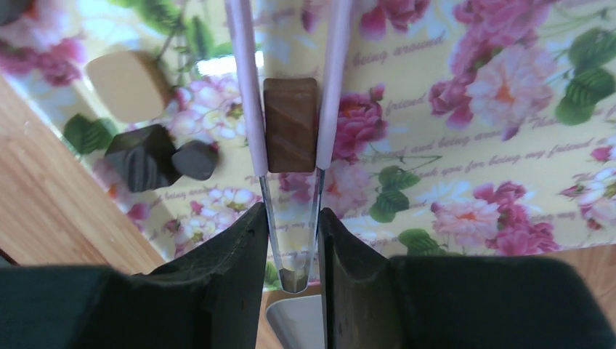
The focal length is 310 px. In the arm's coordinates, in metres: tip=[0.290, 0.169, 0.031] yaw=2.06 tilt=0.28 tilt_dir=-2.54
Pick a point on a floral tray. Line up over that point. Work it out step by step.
Floral tray: pixel (471, 172)
Spot straight below the gripper: (293, 197)
Gap right in the picture ≈ 0.081 m
Gap up in the picture ≈ 0.019 m
Picture right, in the arm's axes = (cos(yaw), sin(yaw)) = (cos(2.06), sin(2.06)) = (-0.470, 0.883)
Picture up, in the arm's axes = (-sin(yaw), cos(yaw)) = (-0.883, -0.470)
Move = gap right * picture right + gap up * picture up = 0.081 * (-0.470, 0.883) + 0.019 * (-0.883, -0.470) = (-0.055, 0.063) m
New position = tip + move = (0.290, 0.169) + (-0.055, 0.063) = (0.235, 0.232) m
Length of the move = sqrt((-0.055)^2 + 0.063^2) = 0.084 m
Already lined up (within 0.02 m)? 0.084 >= 0.02, so no
